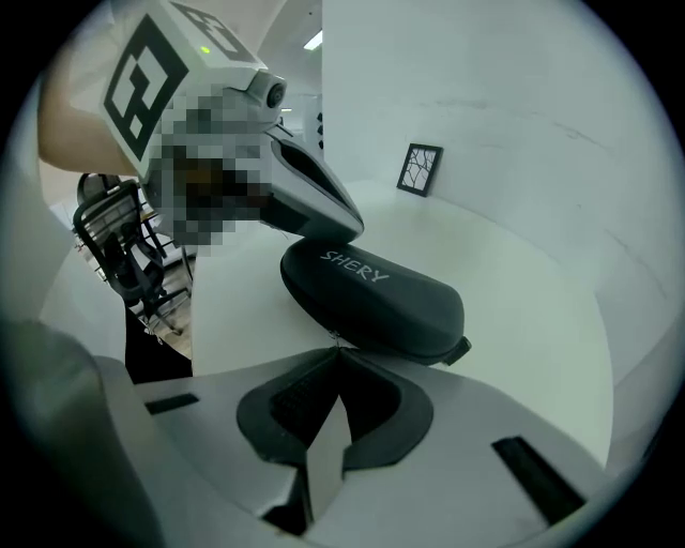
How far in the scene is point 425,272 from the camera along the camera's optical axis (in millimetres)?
196

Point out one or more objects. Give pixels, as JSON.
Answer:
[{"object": "black glasses case", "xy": [375, 290]}]

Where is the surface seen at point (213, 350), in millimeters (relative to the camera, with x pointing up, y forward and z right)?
(-71, 111, -113)

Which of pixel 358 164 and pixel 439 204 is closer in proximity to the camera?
pixel 439 204

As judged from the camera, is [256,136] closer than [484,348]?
Yes

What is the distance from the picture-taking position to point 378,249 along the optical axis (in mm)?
233

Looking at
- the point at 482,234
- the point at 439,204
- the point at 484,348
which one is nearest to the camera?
the point at 484,348

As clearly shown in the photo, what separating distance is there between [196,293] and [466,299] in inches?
12.75

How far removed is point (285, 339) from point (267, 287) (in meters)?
0.07

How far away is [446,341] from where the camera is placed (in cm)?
9.8

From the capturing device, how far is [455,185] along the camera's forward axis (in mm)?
367

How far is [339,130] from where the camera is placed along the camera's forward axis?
64.2cm

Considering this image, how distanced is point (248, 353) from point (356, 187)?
0.51 meters

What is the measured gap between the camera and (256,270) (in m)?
0.19

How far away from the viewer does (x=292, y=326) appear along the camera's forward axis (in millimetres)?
136

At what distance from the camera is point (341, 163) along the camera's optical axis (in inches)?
28.76

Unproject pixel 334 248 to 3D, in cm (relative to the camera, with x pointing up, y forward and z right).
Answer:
(1.7, 13.2, -0.6)

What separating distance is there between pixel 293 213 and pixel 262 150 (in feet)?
0.13
